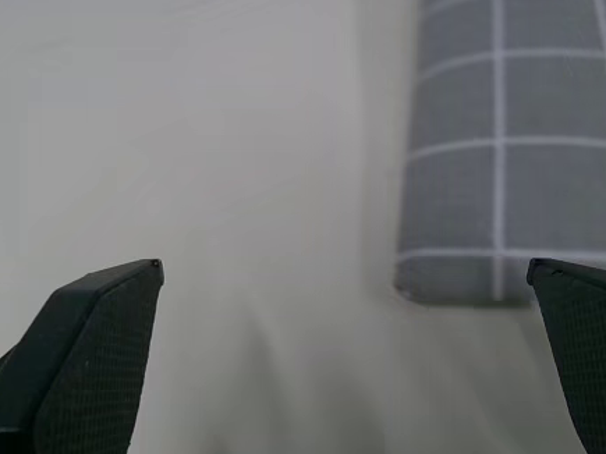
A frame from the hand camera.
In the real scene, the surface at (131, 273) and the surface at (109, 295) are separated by 1.2 cm, point to point.
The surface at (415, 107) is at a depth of 18.6 cm.
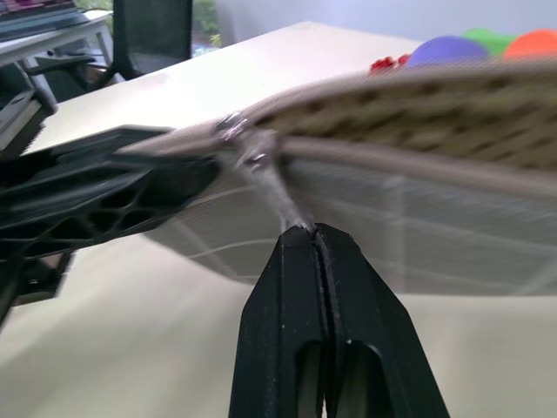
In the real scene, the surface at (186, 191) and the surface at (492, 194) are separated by 8.2 cm, point to point.
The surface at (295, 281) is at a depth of 6.7 cm.
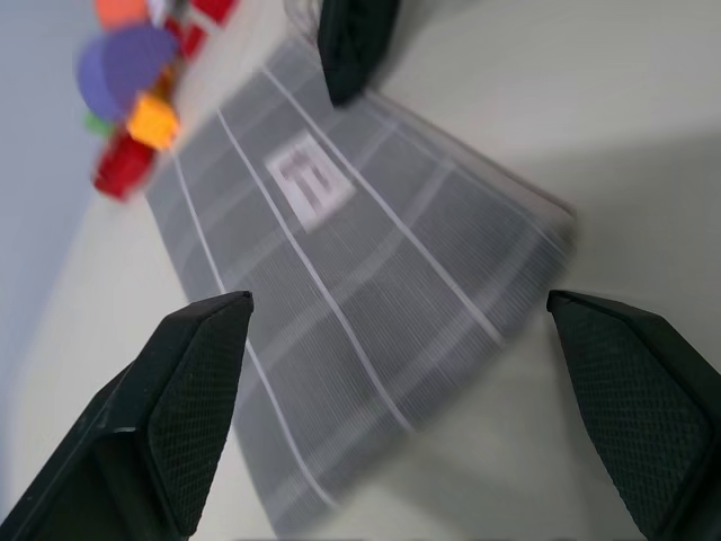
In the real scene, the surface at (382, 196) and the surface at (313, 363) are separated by 5.8 cm, point to point.
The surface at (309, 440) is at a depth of 12.7 cm.
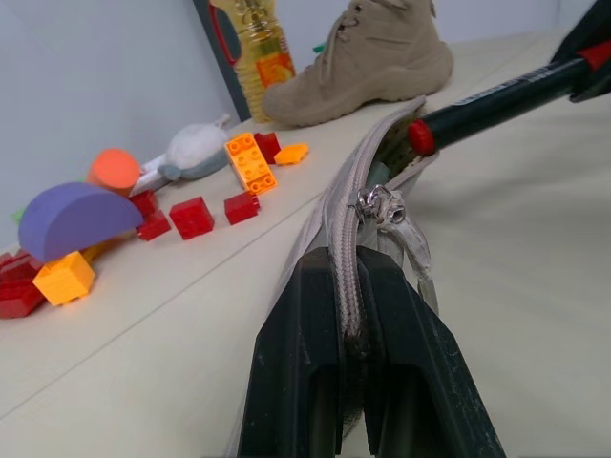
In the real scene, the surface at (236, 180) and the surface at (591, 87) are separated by 34.5 cm, point to point.
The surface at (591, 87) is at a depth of 19.1 cm.
